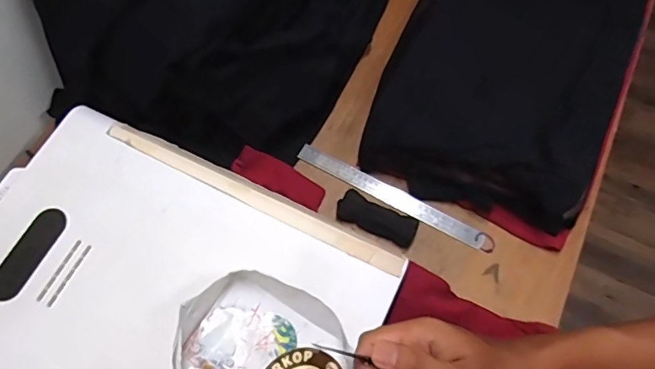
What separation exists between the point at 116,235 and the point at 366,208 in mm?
367

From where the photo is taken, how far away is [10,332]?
0.58 m

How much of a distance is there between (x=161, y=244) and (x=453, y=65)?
55.6 cm

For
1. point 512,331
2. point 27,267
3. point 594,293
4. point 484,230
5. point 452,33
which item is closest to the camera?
point 27,267

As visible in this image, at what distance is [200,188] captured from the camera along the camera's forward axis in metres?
0.64

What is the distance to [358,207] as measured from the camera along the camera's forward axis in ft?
2.59

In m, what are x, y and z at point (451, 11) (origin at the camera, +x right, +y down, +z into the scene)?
(0.217, -0.303, 0.870)

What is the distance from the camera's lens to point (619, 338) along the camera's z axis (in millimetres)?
374

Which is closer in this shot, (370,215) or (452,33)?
(370,215)

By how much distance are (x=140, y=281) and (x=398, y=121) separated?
0.46 m

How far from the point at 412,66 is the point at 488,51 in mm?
137

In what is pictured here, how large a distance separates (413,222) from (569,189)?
0.23m

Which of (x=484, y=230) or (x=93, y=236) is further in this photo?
(x=484, y=230)

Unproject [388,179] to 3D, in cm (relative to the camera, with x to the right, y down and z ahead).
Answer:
(10.1, -0.8, 81.9)

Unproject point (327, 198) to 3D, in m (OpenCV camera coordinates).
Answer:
(-0.001, 0.023, 0.809)

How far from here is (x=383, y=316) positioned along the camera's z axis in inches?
22.43

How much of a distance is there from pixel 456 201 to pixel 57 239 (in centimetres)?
57.3

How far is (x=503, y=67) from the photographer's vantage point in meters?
0.86

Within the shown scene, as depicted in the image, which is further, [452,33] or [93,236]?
[452,33]

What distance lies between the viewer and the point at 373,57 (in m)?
0.92

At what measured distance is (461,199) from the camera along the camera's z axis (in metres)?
0.79

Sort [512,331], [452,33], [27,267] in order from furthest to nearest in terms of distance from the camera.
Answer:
[452,33]
[512,331]
[27,267]

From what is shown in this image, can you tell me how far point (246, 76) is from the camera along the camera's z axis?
68.7 cm
